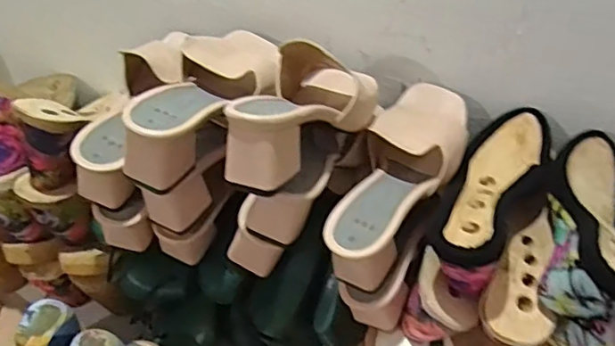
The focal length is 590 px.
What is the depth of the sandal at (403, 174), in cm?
57.0
